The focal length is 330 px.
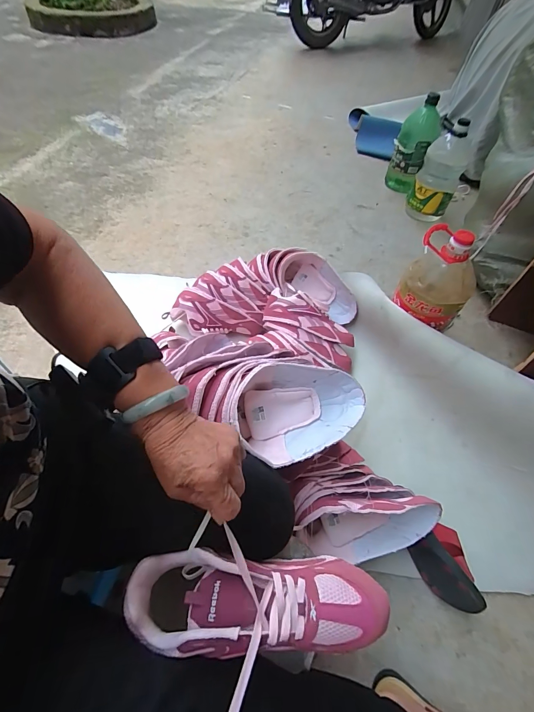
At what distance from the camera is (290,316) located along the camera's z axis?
815 millimetres

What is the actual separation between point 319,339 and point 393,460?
1.113ft

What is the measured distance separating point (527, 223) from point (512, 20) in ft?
3.84

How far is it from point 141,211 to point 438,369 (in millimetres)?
1202

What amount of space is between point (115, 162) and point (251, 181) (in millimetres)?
628

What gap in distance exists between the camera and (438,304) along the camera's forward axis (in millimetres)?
766

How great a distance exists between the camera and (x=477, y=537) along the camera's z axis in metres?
0.70

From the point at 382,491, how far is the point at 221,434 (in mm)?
410

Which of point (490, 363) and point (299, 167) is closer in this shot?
point (490, 363)

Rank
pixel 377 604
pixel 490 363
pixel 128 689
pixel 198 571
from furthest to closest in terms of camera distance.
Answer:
pixel 490 363 > pixel 198 571 > pixel 377 604 > pixel 128 689

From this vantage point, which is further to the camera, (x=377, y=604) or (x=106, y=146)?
(x=106, y=146)

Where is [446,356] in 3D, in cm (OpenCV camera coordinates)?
(41.1, 0.1, 75.3)

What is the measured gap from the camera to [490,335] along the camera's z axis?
98.4cm

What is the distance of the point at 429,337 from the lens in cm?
78.4

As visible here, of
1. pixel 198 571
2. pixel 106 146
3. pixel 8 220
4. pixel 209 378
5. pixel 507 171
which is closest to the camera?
pixel 8 220

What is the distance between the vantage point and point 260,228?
1252 millimetres

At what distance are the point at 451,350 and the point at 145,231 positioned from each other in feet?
3.52

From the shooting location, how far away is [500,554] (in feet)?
2.21

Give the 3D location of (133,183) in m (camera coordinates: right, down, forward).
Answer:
(-0.570, -0.737, 1.405)

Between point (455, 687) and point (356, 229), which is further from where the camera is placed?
point (356, 229)

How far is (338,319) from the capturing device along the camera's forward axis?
95.9 cm

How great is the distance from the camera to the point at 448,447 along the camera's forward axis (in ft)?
2.52

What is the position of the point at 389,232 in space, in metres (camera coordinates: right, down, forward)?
(0.473, -0.480, 1.272)
